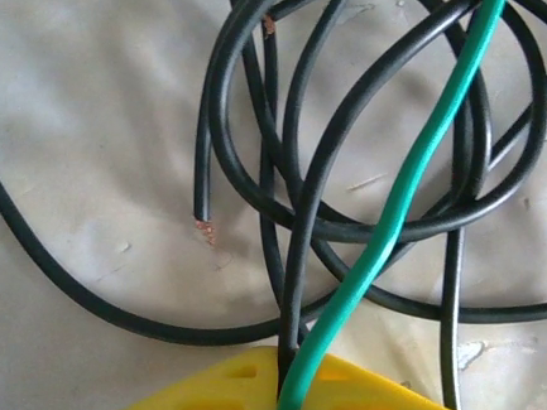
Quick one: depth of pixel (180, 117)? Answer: ~0.109 metres
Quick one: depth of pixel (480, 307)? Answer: ~0.102 metres
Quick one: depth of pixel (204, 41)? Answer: ~0.114 metres
